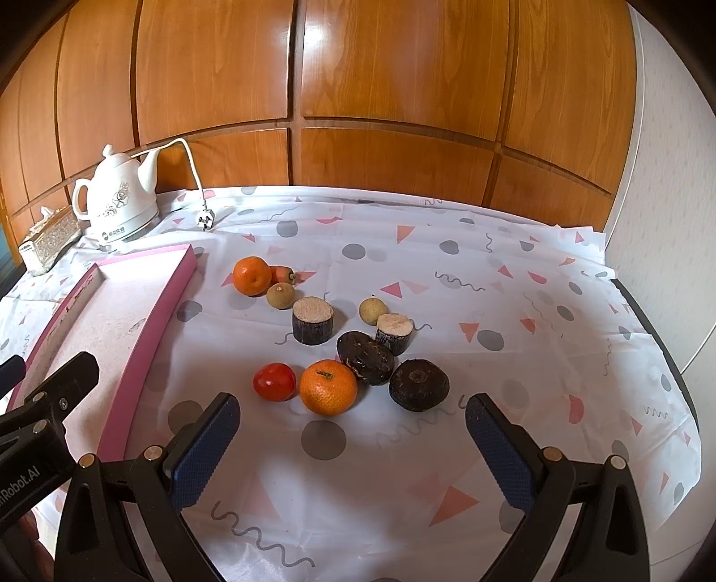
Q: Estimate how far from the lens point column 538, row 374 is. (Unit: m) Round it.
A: Estimated at 0.22 meters.
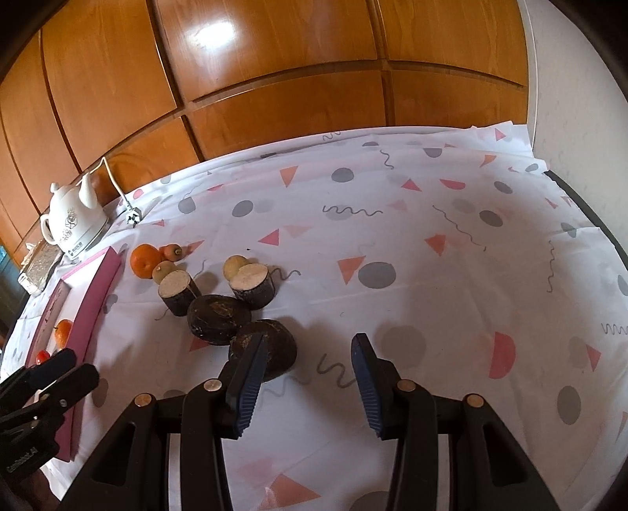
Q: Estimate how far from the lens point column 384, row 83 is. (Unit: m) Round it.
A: Estimated at 0.32 meters.
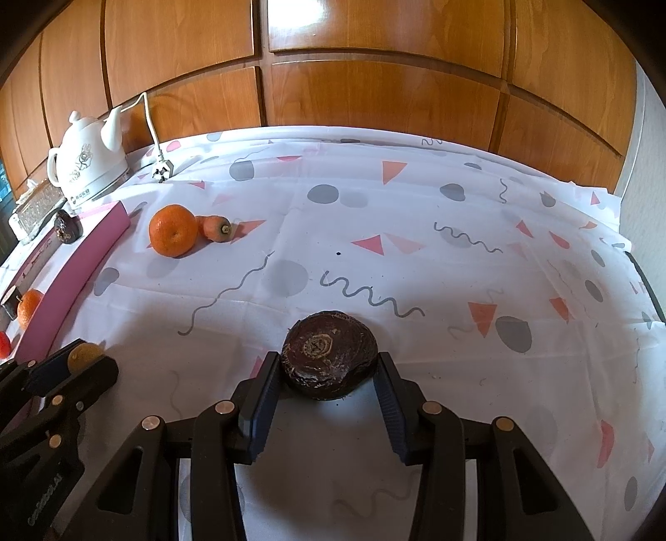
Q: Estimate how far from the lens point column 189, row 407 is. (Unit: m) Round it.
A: Estimated at 0.10 meters.
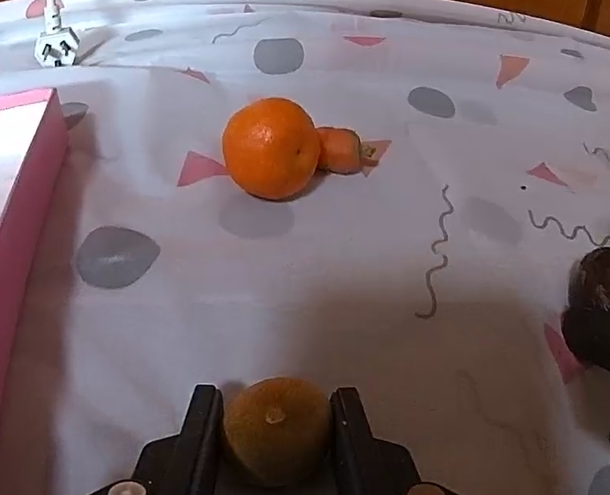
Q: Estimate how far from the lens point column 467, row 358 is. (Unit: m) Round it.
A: Estimated at 0.15 meters.
